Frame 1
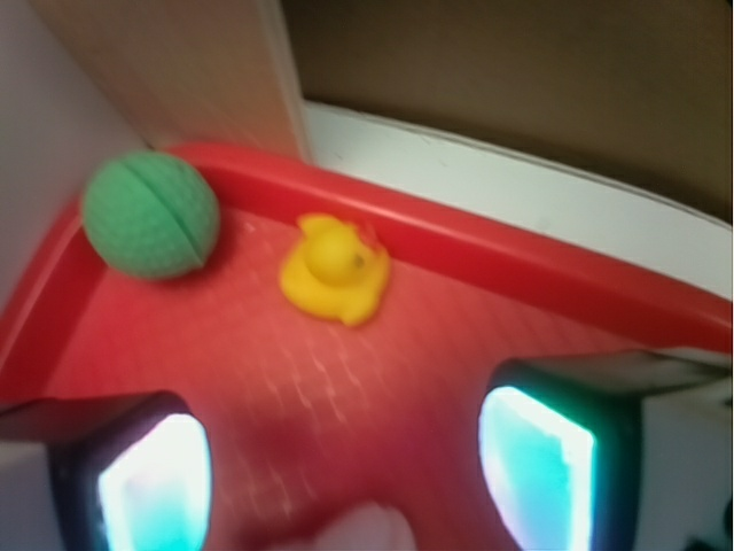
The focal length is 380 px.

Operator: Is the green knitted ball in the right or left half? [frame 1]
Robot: Left
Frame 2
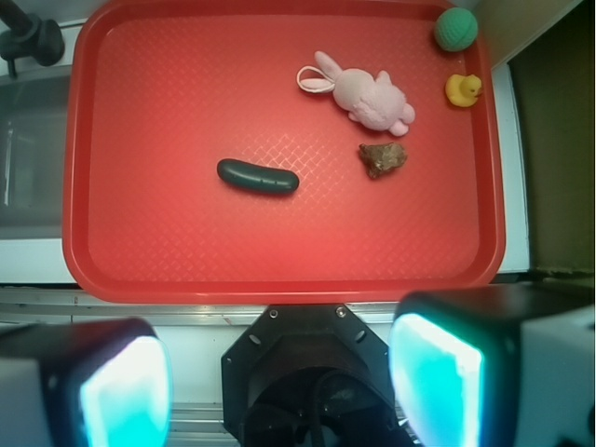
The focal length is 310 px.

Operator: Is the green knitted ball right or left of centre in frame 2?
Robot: Right
